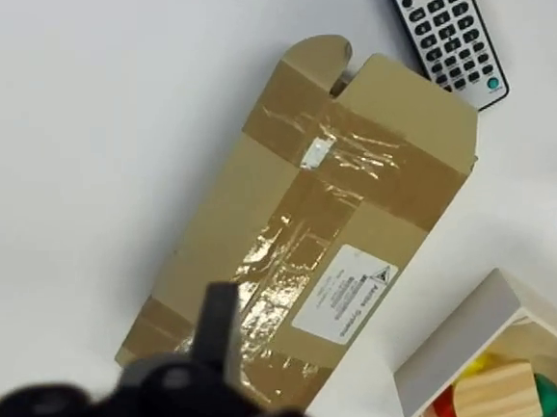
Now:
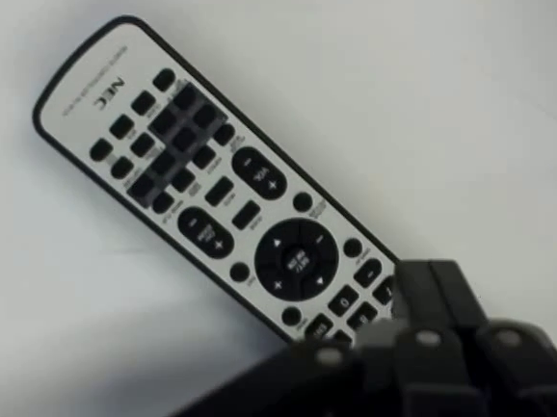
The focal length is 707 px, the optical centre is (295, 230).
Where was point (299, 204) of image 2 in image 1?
out of view
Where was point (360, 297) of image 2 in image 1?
[445, 7]
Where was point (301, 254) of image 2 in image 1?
out of view
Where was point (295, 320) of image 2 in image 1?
[408, 5]
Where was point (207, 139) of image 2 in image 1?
out of view
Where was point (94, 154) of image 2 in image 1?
out of view
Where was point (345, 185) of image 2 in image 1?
out of view
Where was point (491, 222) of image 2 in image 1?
[529, 3]
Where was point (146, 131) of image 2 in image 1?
out of view
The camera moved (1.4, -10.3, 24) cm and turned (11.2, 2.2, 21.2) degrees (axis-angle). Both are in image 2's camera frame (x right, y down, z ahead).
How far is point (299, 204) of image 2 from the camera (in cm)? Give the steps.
Match in image 1: out of view, so can't triangulate
Depth by eye ~ 24.5 cm
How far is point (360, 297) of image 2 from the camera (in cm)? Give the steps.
Match in image 1: (445, 7)
Lens distortion: small
Without the rotation = (445, 7) rotated by (-11.2, -2.2, -21.2) degrees = (350, 118)
Disparity in y = 118 - 297 = -179 px
Pixels from centre = 118 - 230 = -112 px
Depth = (focal length * move down - pixels from centre * move ahead) / disparity = (707 * (-10.3) - (-112) * 24) / (-179) = (-7282.1 - (-2688)) / (-179) = -4594.1 / (-179) = 25.7 cm
